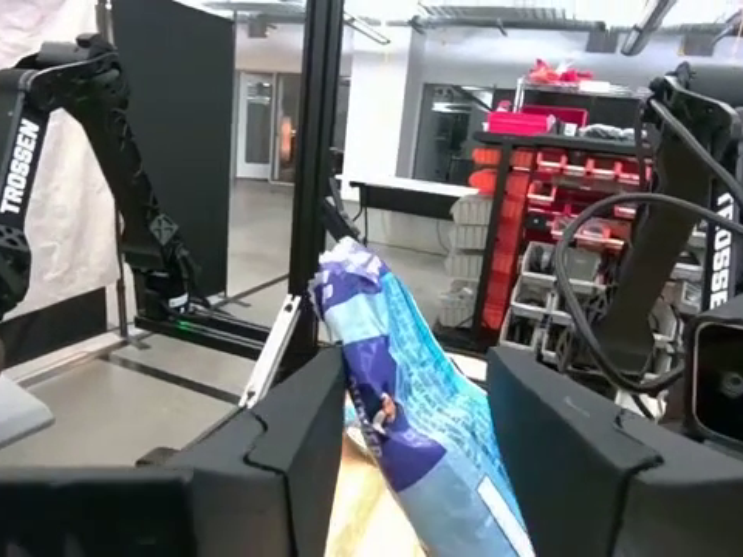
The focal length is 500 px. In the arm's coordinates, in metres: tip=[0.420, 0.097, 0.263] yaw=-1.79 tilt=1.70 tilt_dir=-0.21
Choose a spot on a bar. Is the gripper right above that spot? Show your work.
Bar: pixel (390, 372)
Going straight down, the gripper lands at: (417, 371)
Error right in the image ≈ -0.006 m
Error up in the image ≈ -0.002 m
Image right, in the arm's axes = (cos(yaw), sin(yaw)) = (cos(-1.79), sin(-1.79)) = (-0.217, -0.976)
Image up, in the arm's axes = (-sin(yaw), cos(yaw)) = (0.976, -0.217)
Move = error right × image right + error up × image up = -0.006 × (-0.217, -0.976) + (-0.002) × (0.976, -0.217) = (-0.001, 0.006) m
Target = tip + move = (0.420, 0.097) + (-0.001, 0.006) = (0.419, 0.103) m
Distance to move = √((-0.001)² + 0.006²) = 0.006 m
Lined up (within 0.02 m)? 0.006 < 0.02, so yes
